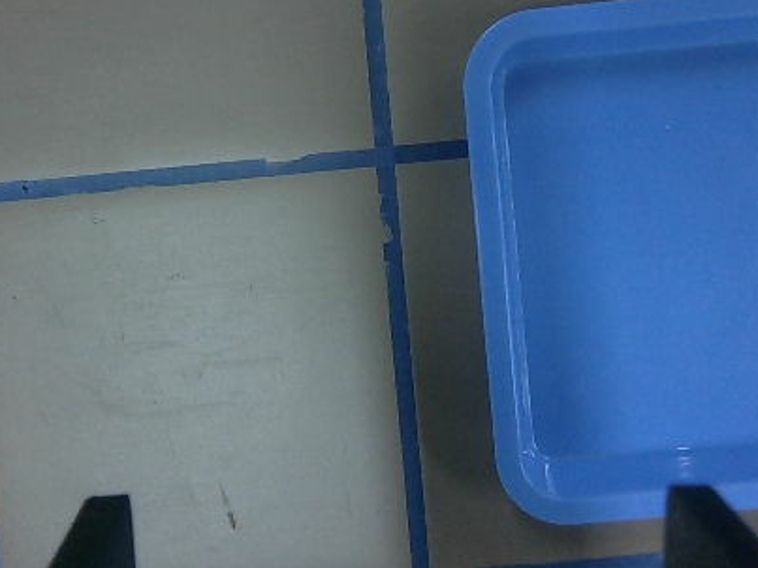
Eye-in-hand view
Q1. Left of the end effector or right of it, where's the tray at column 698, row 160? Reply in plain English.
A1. To reach the tray at column 698, row 160, the hand has to go right.

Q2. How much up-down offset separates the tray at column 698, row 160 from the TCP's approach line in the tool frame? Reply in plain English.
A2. In the wrist view, the vertical jog that puts the tool tip in line with the tray at column 698, row 160 is 42 millimetres up.

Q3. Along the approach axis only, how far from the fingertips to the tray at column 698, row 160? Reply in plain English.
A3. Projected onto the approach axis, the distance from the fingertips to the tray at column 698, row 160 comes to 313 millimetres.

